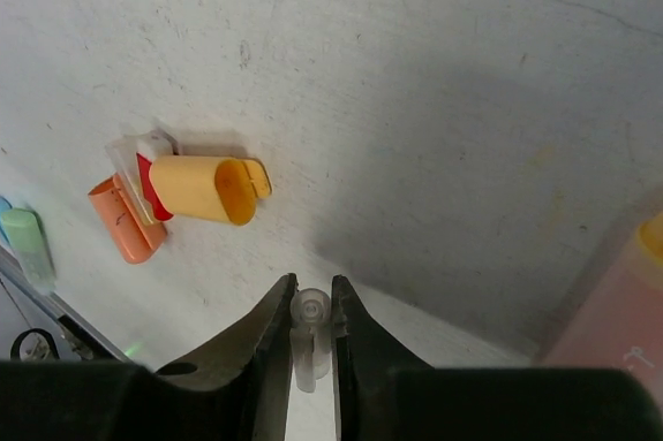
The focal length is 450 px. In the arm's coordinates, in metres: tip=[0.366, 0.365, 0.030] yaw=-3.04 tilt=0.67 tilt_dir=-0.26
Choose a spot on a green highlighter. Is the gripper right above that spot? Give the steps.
Green highlighter: at (19, 223)
Where the gripper would land: (335, 268)
Offset right in the picture ~ -0.286 m
Offset up in the picture ~ -0.098 m (as if seen from straight overhead; perspective puts the point's pixel above the landing spot)
Picture right, in the arm's axes = (cos(yaw), sin(yaw)) = (cos(-3.04), sin(-3.04)) = (-0.995, -0.101)
Picture up, in the arm's axes = (-sin(yaw), cos(yaw)) = (0.101, -0.995)
Move = offset right * picture right + offset up * picture up = -0.286 * (-0.995, -0.101) + (-0.098) * (0.101, -0.995) = (0.275, 0.126) m
Goal = tip + move = (0.366, 0.365) + (0.275, 0.126) = (0.641, 0.491) m
Distance to move = sqrt(0.275**2 + 0.126**2) = 0.302 m
Lined up (within 0.02 m)? 0.302 >= 0.02, so no
